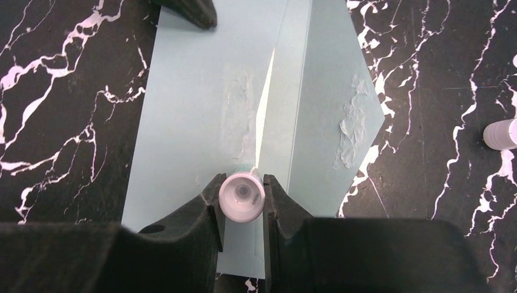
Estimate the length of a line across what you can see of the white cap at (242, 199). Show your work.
True size ~ 2.2 cm
Edges: (242, 172), (242, 222)
Size in pixels = 222 - 172 = 50 px
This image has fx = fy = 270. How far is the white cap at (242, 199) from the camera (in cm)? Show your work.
Distance from the camera = focal length * true size / size in pixels = 270 * 2.2 / 50 = 11.9 cm
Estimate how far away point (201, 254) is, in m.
0.078
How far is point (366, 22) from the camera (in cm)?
19.4
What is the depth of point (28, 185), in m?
0.185
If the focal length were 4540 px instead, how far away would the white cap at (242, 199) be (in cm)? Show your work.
Distance from the camera = focal length * true size / size in pixels = 4540 * 2.2 / 50 = 199.8 cm
